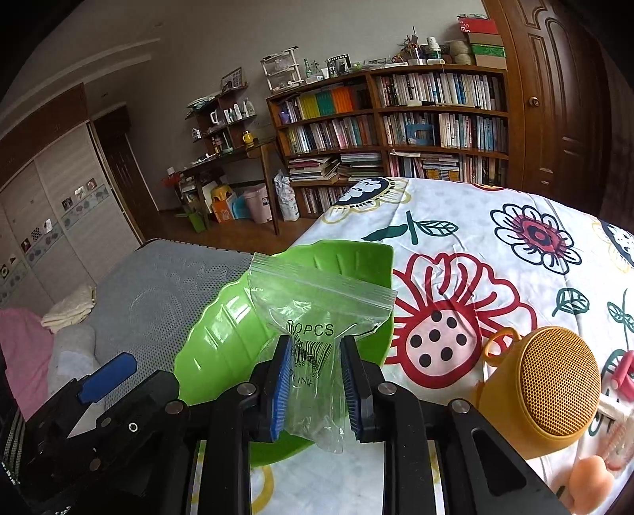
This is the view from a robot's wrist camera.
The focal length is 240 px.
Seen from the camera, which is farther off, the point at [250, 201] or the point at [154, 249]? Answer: The point at [250, 201]
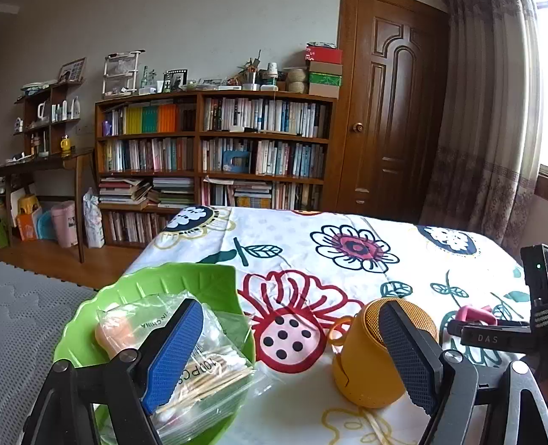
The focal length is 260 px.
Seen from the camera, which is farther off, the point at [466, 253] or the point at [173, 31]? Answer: The point at [173, 31]
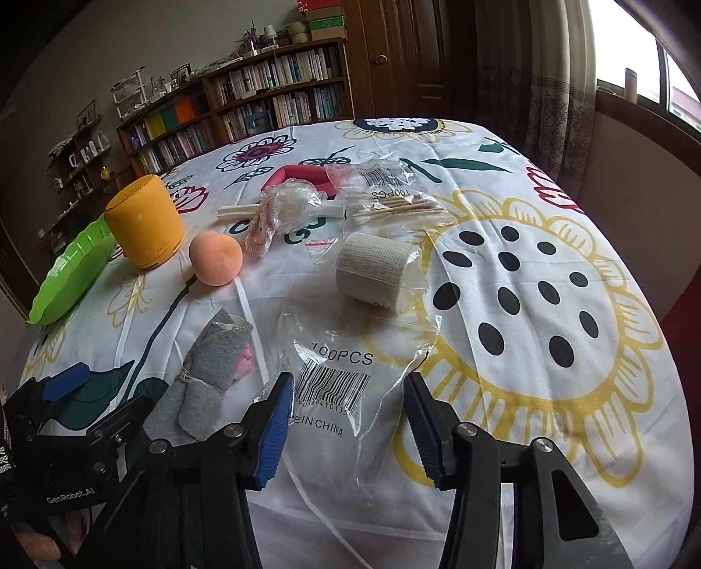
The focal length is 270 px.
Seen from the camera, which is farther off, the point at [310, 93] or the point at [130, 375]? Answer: The point at [310, 93]
